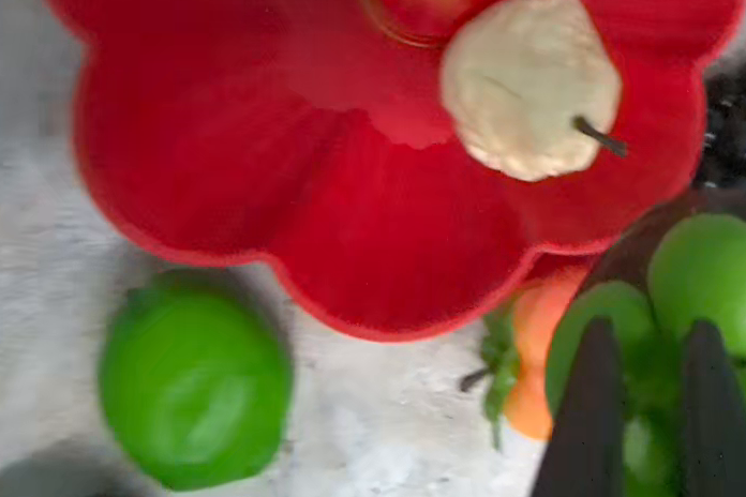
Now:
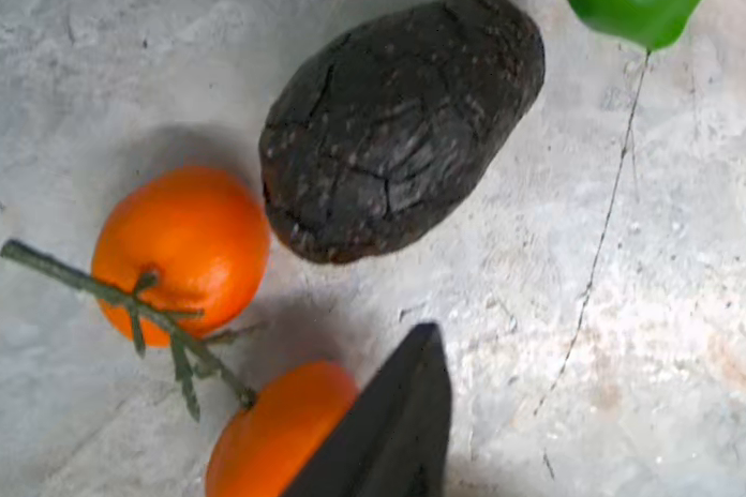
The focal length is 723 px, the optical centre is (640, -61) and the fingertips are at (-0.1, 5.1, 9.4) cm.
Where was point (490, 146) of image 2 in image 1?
out of view
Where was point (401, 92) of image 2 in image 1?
out of view
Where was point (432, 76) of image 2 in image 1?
out of view
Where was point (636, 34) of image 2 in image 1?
[222, 479]
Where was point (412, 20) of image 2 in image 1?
out of view
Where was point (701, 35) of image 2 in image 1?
[337, 407]
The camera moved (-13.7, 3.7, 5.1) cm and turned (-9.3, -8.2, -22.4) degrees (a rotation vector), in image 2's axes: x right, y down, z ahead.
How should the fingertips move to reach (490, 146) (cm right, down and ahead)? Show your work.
In image 1: out of view, so can't triangulate
Estimated depth ≈ 19.2 cm
Right of the camera ≈ -4.0 cm
Down from the camera ≈ 5.1 cm
From the fingertips = (right, down, depth) − fingertips = (-4.0, 5.1, 19.2) − (-0.1, 5.1, 9.4) = (-3.9, 0.0, 9.8) cm
Between the fingers? no
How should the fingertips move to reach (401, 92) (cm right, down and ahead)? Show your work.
In image 1: out of view, so can't triangulate
Estimated depth ≈ 17.9 cm
Right of the camera ≈ -5.9 cm
Down from the camera ≈ 3.5 cm
From the fingertips = (right, down, depth) − fingertips = (-5.9, 3.5, 17.9) − (-0.1, 5.1, 9.4) = (-5.8, -1.6, 8.5) cm
Between the fingers? no
